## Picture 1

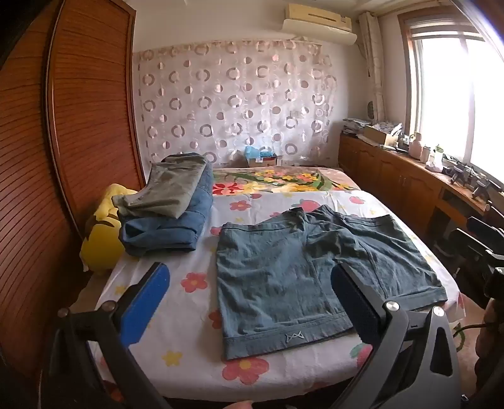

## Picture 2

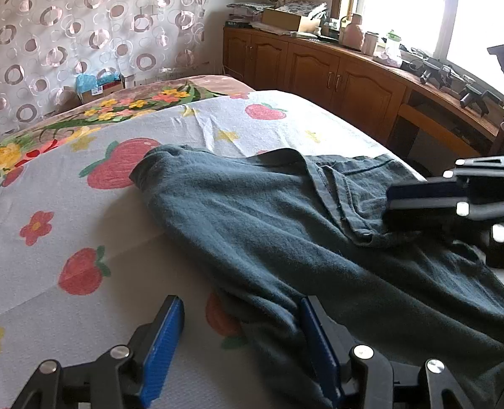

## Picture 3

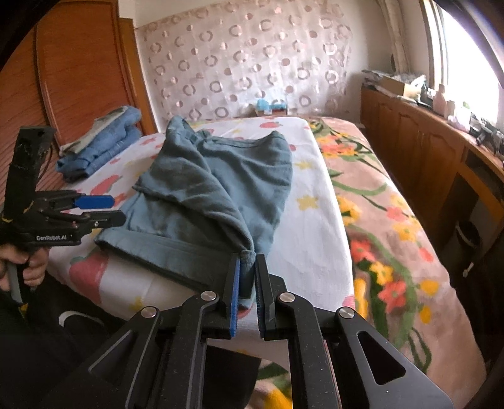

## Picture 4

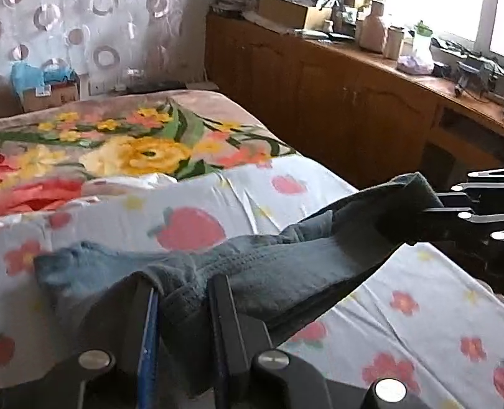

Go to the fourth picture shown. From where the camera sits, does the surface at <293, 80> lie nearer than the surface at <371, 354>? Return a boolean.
False
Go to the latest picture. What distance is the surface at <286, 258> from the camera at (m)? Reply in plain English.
It's roughly 0.16 metres from the lens.
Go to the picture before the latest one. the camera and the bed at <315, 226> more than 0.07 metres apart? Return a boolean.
True
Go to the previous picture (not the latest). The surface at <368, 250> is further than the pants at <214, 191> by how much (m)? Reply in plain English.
0.23 metres behind.
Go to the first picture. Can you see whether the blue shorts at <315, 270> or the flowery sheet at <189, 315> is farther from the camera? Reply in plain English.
That would be the blue shorts.
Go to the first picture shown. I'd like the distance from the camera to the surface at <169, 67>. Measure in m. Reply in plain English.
Roughly 1.53 metres from the viewpoint.
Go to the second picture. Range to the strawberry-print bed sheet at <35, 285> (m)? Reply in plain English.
The camera is 0.11 metres from the strawberry-print bed sheet at <35, 285>.
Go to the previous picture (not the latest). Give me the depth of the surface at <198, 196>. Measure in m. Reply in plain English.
The camera is 0.18 metres from the surface at <198, 196>.
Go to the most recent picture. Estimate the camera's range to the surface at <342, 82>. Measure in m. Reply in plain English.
Close to 1.54 metres.
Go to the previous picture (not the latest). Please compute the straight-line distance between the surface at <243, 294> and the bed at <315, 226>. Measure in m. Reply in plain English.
Looks like 0.09 metres.
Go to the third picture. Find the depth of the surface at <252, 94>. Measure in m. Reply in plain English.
It's roughly 1.84 metres from the lens.
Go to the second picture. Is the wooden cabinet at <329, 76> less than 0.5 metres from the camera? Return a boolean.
False
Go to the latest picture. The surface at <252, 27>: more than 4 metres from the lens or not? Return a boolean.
False
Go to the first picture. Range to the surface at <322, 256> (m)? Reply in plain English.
Estimated at 0.32 metres.
